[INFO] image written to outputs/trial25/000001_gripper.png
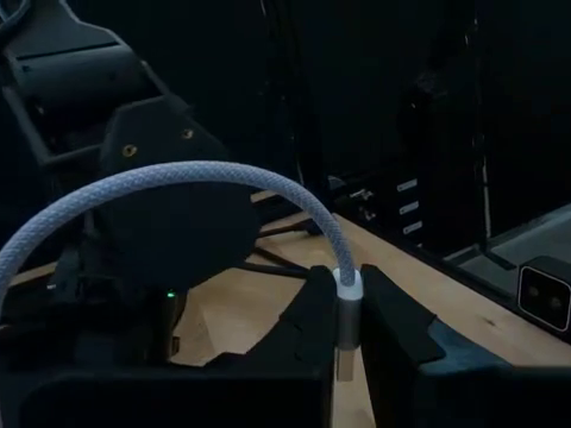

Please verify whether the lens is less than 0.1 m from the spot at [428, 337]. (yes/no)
yes
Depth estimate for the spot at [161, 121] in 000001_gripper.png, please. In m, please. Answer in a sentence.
From the lens, the spot at [161, 121] in 000001_gripper.png is about 0.159 m away.
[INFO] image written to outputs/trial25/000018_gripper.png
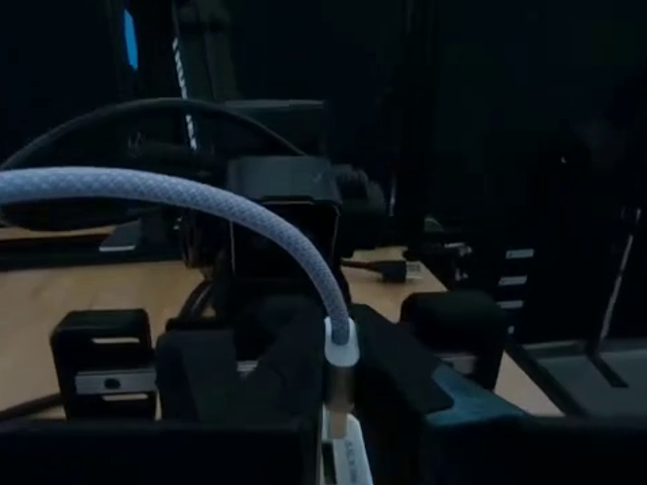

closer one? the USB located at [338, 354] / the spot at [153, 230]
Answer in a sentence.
Between the spot at [153, 230] and the USB located at [338, 354], the nearer to the camera turns out to be the USB located at [338, 354].
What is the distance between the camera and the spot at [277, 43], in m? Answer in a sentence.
From the viewpoint of this photo, the spot at [277, 43] is 0.664 m away.
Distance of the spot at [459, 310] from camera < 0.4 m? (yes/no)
yes
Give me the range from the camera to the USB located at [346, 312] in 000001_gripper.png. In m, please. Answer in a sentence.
Seen from the camera, the USB located at [346, 312] in 000001_gripper.png lies at a depth of 0.089 m.
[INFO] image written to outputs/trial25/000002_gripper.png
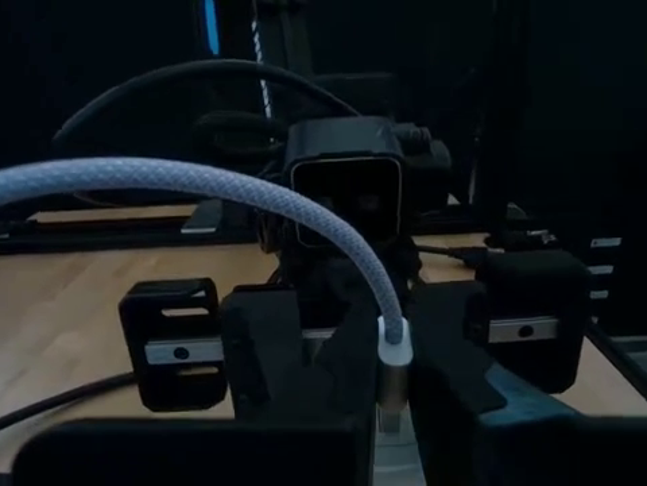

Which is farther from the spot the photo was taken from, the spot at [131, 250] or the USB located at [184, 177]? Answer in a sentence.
Between the USB located at [184, 177] and the spot at [131, 250], the one that lies farther from the camera is the spot at [131, 250].
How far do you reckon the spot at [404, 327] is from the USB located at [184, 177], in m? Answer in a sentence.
The distance of the spot at [404, 327] from the USB located at [184, 177] is about 0.050 m.
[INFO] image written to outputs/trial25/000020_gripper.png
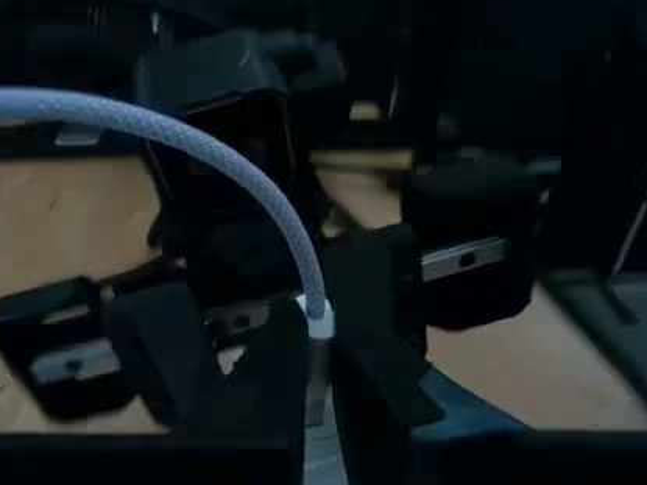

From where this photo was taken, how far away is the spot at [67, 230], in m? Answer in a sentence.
From the viewpoint of this photo, the spot at [67, 230] is 0.390 m away.
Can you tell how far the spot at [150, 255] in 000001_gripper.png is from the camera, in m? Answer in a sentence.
From where the picture was taken, the spot at [150, 255] in 000001_gripper.png is about 0.148 m away.
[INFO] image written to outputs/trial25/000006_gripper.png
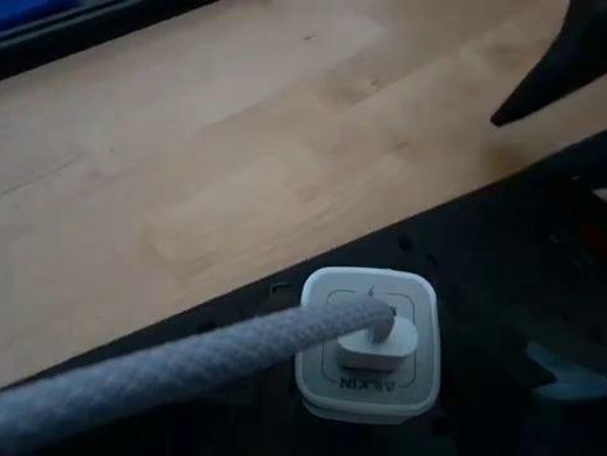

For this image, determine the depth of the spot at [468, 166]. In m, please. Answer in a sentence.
The estimated depth of the spot at [468, 166] from the camera is 0.249 m.
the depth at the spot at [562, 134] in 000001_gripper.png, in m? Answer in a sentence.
By my estimate, the spot at [562, 134] in 000001_gripper.png is 1.949 m from the camera.
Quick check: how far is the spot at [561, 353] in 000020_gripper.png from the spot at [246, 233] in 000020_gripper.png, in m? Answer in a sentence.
Measured point to point, the spot at [561, 353] in 000020_gripper.png and the spot at [246, 233] in 000020_gripper.png are 0.253 m apart.
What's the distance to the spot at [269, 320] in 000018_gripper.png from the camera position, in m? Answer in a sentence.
The spot at [269, 320] in 000018_gripper.png appears at a camera distance of 0.187 m.
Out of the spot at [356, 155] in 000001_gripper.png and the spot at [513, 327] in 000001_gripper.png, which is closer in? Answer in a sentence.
Of the two, the spot at [356, 155] in 000001_gripper.png and the spot at [513, 327] in 000001_gripper.png, the one nearest the camera is the spot at [513, 327] in 000001_gripper.png.
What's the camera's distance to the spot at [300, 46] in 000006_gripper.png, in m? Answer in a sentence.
The spot at [300, 46] in 000006_gripper.png has a depth from the camera of 0.321 m.
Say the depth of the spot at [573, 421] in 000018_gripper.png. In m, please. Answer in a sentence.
Looking through the camera, the spot at [573, 421] in 000018_gripper.png is about 0.036 m away.
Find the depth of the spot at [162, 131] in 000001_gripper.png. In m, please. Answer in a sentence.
The estimated depth of the spot at [162, 131] in 000001_gripper.png from the camera is 0.158 m.
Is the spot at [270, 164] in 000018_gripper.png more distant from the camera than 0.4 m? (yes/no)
no
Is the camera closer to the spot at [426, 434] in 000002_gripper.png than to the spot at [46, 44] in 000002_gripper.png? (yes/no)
yes
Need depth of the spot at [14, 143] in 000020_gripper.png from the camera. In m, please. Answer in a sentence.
The estimated depth of the spot at [14, 143] in 000020_gripper.png from the camera is 0.502 m.
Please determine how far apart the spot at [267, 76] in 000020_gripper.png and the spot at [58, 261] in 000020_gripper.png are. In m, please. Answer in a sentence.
The Euclidean distance from the spot at [267, 76] in 000020_gripper.png to the spot at [58, 261] in 000020_gripper.png measures 0.285 m.
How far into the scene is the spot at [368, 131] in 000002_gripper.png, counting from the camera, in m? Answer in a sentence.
The camera depth at the spot at [368, 131] in 000002_gripper.png is 0.176 m.
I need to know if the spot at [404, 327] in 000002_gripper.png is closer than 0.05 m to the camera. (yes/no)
no
